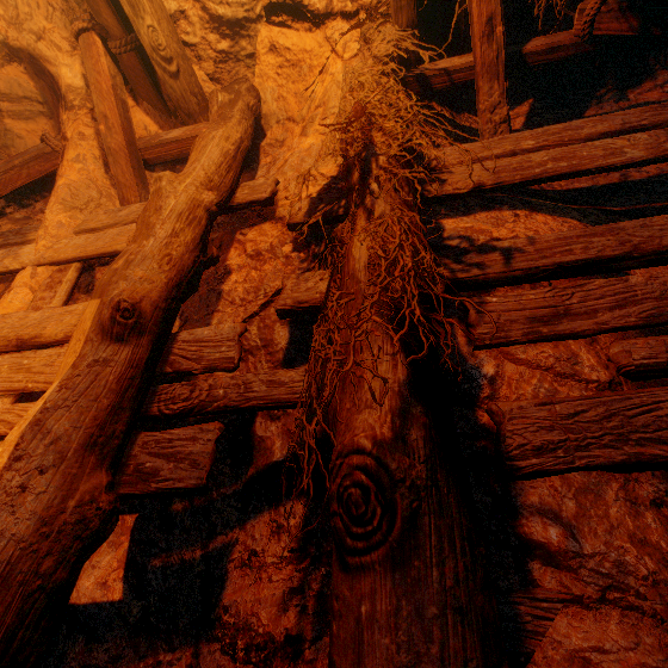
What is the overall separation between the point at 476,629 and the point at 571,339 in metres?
1.05

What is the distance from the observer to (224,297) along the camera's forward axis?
227 centimetres

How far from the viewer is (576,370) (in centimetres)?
128

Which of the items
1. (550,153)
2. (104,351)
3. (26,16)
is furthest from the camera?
(26,16)

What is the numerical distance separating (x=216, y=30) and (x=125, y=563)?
3.55 metres

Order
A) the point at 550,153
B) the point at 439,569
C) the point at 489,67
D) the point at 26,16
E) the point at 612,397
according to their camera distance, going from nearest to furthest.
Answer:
the point at 439,569
the point at 612,397
the point at 550,153
the point at 489,67
the point at 26,16

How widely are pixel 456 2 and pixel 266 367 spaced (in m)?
2.70

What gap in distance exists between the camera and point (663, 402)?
1113mm

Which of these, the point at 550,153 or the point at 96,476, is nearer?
the point at 96,476

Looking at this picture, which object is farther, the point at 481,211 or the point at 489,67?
the point at 489,67

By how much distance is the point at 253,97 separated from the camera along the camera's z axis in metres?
3.10

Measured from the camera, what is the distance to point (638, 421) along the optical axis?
3.61ft

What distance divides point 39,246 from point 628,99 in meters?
4.46

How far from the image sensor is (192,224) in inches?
78.5

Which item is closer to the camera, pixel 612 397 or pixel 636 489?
pixel 636 489

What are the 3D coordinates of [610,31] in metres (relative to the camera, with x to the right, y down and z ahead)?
(1.64, -1.79, 2.17)

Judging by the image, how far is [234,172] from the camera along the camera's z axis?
8.14 ft

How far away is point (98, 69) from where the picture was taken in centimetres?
279

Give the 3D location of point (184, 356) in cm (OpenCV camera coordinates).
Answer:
(-65, 10, 170)

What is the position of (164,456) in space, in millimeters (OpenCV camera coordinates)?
(-603, 437, 1399)

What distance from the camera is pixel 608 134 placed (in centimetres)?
204

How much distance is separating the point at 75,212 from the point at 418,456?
3.02 meters

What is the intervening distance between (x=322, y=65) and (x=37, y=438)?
2983mm
